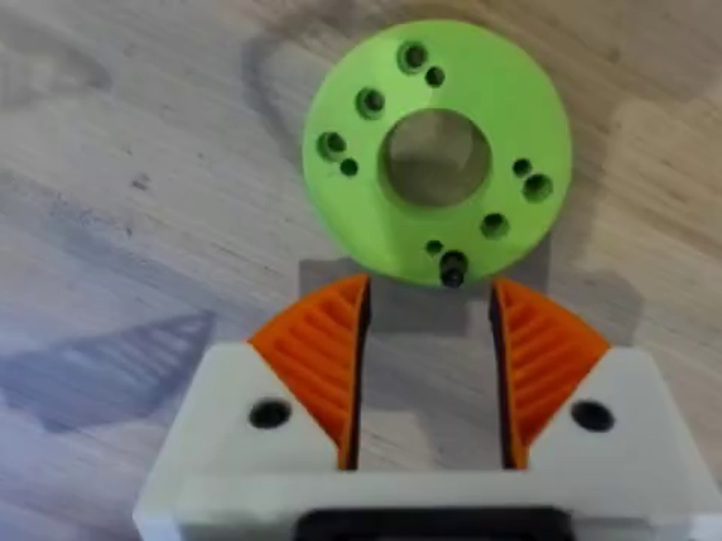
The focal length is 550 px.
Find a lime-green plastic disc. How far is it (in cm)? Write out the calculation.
Location: (433, 65)
Opposite edges: (304, 153), (570, 153)
Size in the image = 570 − 304 = 266 px
Physical size ≈ 8.8 cm
Distance from the camera = focal length × physical size ÷ size in the image = 550 × 8.8 ÷ 266 = 18.2 cm
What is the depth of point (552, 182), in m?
0.18
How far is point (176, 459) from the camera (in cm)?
10.7
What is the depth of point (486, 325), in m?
0.22
